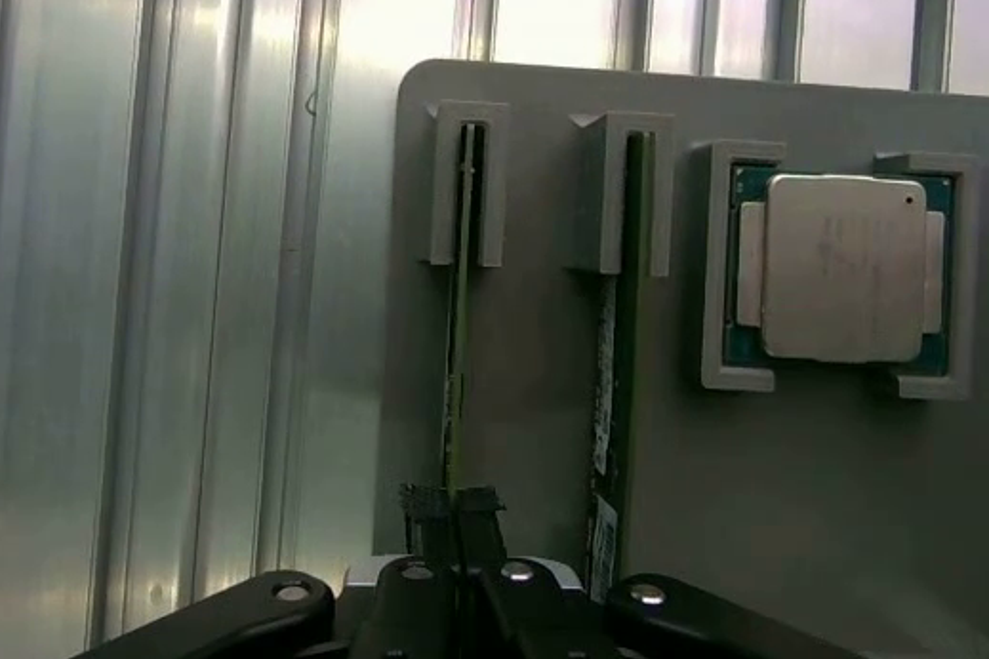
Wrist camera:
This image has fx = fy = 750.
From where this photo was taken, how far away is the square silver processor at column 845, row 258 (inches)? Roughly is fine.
That's 7 inches.
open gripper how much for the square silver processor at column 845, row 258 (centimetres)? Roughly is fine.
About 4 centimetres, judging by the image.
